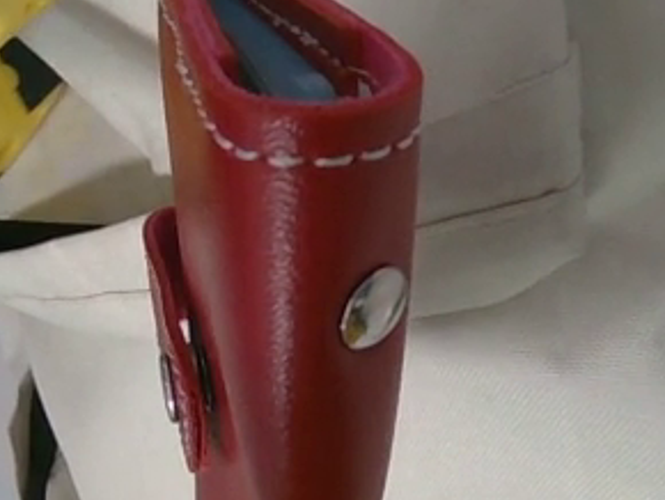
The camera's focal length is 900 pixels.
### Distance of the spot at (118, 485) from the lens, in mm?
About 311 mm.

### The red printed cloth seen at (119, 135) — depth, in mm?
I can't tell, because I don't see any red printed cloth.

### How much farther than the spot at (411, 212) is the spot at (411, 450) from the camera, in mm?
Around 157 mm deeper.

